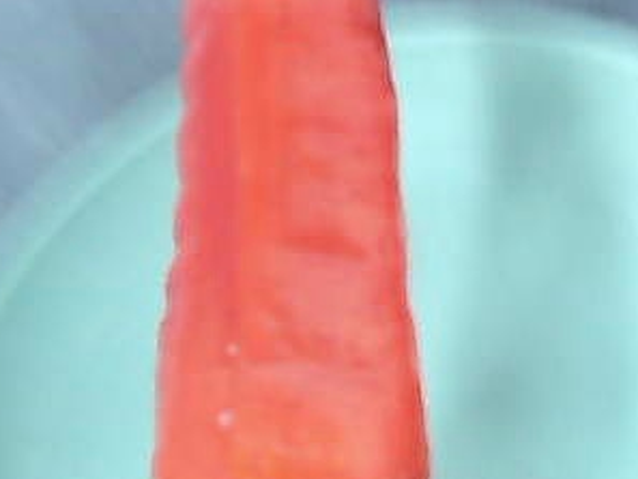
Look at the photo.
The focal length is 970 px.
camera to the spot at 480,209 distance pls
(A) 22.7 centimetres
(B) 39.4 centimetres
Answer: A
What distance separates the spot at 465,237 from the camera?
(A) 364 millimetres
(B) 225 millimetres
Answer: B
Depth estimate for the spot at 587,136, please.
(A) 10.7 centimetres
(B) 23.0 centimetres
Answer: B
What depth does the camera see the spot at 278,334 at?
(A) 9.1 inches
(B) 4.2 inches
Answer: B
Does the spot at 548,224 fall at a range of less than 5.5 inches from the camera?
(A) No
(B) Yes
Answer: A
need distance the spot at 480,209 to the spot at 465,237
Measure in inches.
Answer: 0.3 inches.
